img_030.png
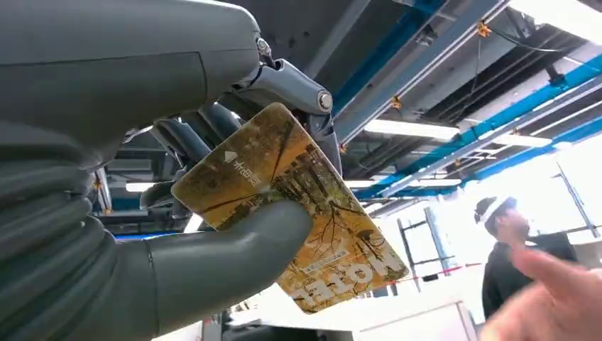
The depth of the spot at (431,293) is 478 millimetres.
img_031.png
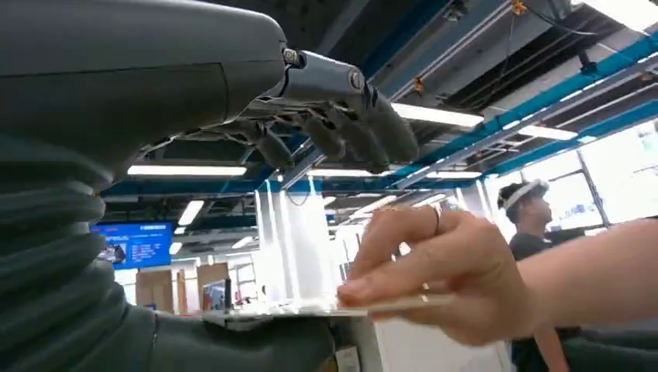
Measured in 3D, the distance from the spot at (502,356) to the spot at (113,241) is 6252 millimetres.
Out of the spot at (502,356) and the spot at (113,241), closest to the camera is the spot at (502,356).
